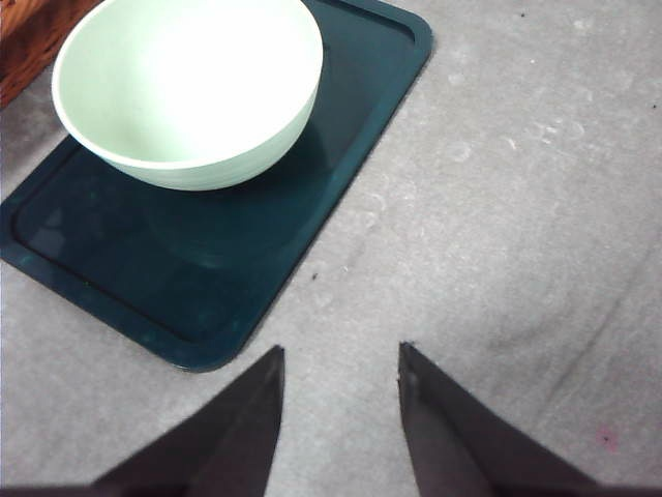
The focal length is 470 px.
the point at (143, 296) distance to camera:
0.244m
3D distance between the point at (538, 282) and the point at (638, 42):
0.197m
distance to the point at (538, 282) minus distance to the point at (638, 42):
-0.069m
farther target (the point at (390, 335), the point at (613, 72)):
The point at (613, 72)
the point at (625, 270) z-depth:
0.250m
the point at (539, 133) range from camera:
0.287m
